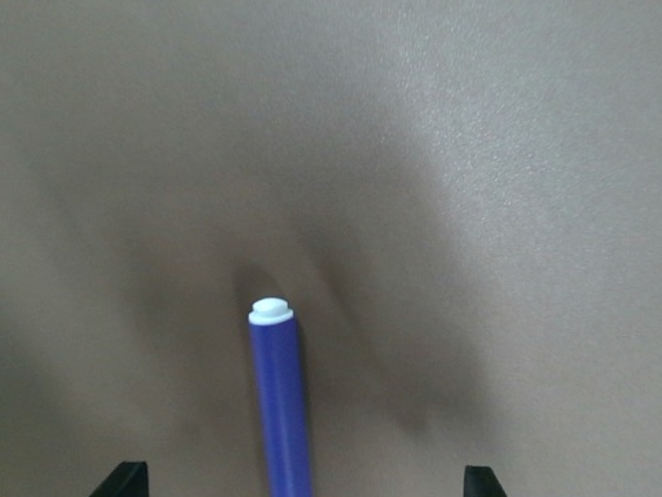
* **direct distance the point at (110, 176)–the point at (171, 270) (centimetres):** 3.7
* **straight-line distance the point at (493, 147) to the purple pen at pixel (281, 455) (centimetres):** 12.6
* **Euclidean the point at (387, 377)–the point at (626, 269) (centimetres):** 8.7
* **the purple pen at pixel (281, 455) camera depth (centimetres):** 18.5
